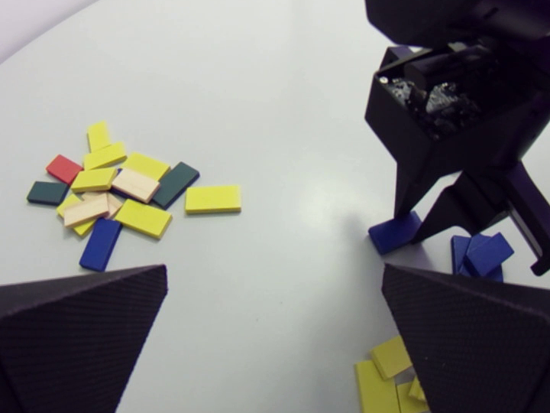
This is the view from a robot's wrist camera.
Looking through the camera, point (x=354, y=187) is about 273 millimeters away.
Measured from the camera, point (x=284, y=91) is 346 millimeters away.
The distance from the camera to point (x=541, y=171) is 286 millimeters.
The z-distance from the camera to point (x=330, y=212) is 259 millimeters.
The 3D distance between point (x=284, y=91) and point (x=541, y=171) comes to 292 millimeters.
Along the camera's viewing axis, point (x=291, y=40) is 413 millimeters out.
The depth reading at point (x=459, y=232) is 248 millimeters.
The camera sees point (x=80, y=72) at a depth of 384 millimeters.
